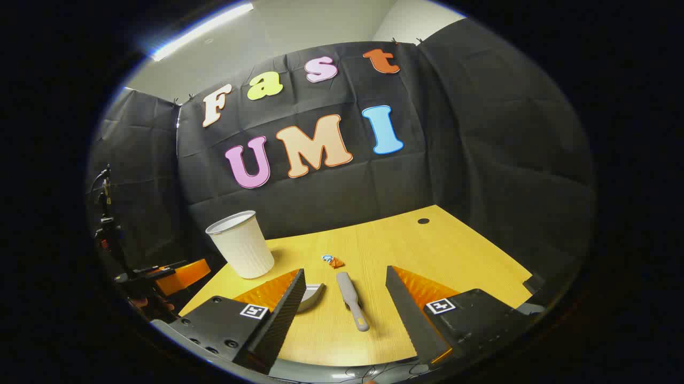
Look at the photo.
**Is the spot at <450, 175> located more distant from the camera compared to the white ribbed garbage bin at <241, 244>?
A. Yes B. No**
A.

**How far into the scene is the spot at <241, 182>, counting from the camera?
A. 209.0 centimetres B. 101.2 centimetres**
B.

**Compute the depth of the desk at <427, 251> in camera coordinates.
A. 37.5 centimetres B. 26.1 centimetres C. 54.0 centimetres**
C.

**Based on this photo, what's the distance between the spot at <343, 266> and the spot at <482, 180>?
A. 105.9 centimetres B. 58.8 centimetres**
A.

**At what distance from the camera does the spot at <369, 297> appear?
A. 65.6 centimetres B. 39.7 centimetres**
B.

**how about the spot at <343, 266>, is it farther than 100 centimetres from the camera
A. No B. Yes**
A.

